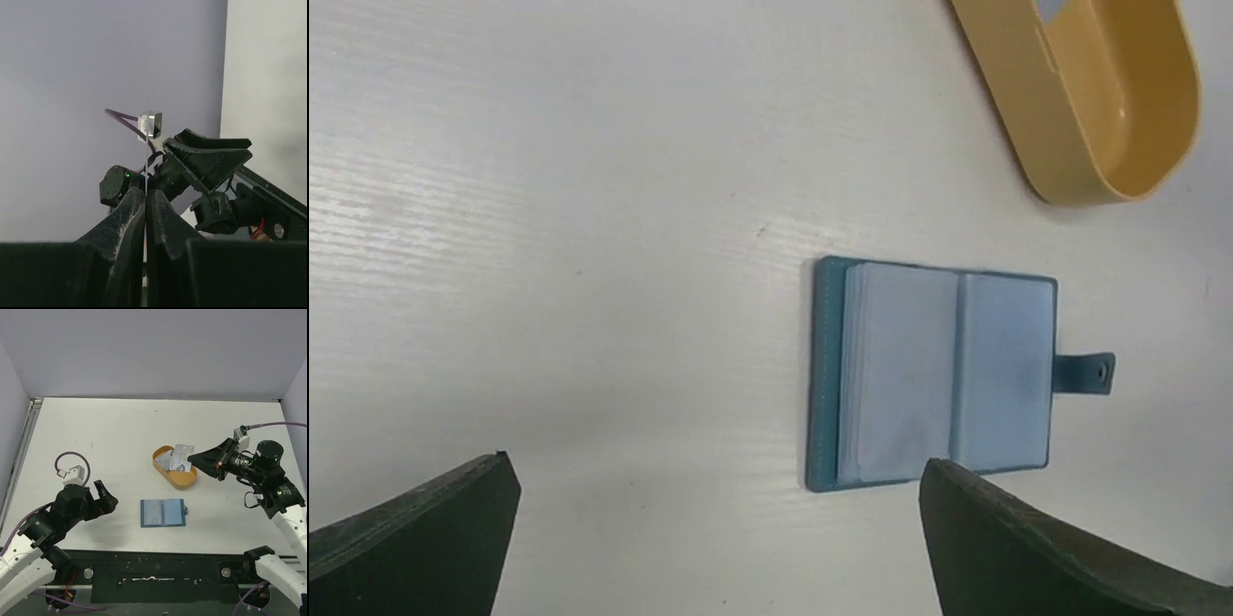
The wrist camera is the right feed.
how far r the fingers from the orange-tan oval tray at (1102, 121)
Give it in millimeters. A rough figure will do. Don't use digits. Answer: three hundred fifty-seven millimetres
